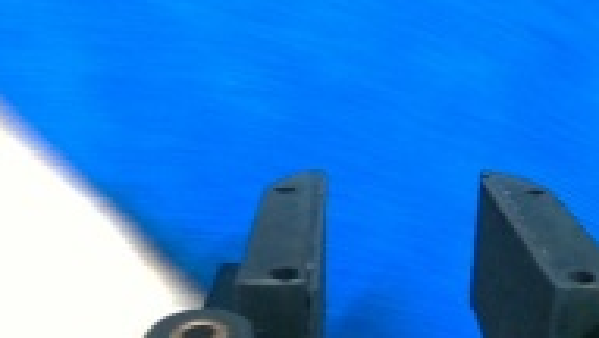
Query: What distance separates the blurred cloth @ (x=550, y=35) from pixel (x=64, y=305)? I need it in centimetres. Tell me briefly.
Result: Straight-line distance, the blurred cloth @ (x=550, y=35) to pixel (x=64, y=305): 15.5 cm.
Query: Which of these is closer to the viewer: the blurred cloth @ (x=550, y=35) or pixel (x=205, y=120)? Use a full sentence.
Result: Between the blurred cloth @ (x=550, y=35) and pixel (x=205, y=120), the one closer to the camera is pixel (x=205, y=120).
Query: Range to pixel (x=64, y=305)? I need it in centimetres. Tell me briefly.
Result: Looking through the camera, pixel (x=64, y=305) is about 14.4 cm away.
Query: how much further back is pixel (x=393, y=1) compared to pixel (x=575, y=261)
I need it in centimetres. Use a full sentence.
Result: The depth offset of pixel (x=393, y=1) relative to pixel (x=575, y=261) is 12.0 cm.
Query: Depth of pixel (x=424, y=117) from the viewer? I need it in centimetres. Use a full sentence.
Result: From the viewpoint of this photo, pixel (x=424, y=117) is 18.5 cm away.
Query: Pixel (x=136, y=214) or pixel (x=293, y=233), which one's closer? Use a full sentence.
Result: Comparing pixel (x=293, y=233) and pixel (x=136, y=214), the smaller distance from the camera belongs to pixel (x=293, y=233).
